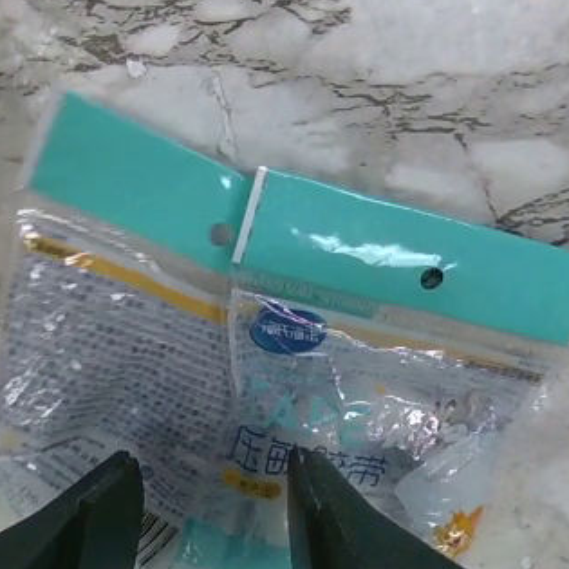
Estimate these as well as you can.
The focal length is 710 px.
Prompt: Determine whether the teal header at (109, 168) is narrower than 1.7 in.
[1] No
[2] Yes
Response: 2

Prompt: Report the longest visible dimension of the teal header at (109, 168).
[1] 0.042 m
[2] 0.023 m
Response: 1

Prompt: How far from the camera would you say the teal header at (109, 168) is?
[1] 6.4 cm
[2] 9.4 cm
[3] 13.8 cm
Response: 3

